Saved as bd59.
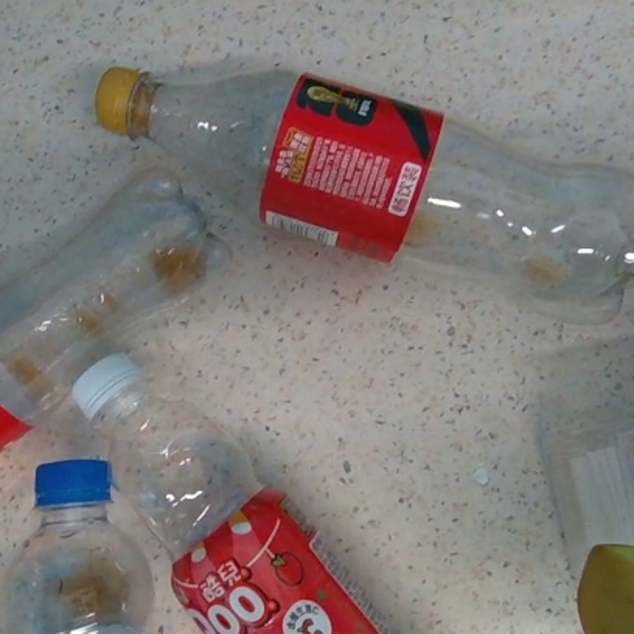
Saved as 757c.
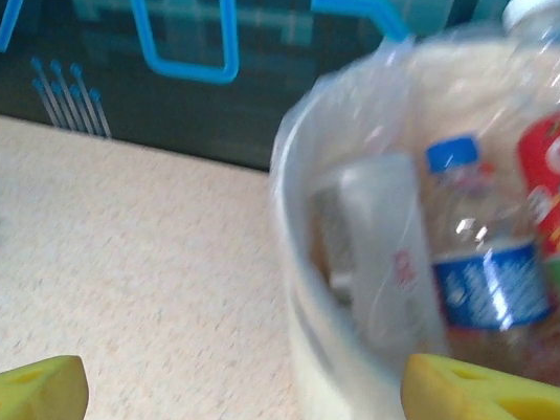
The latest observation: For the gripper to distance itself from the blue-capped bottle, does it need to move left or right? Left.
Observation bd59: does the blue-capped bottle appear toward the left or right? Left.
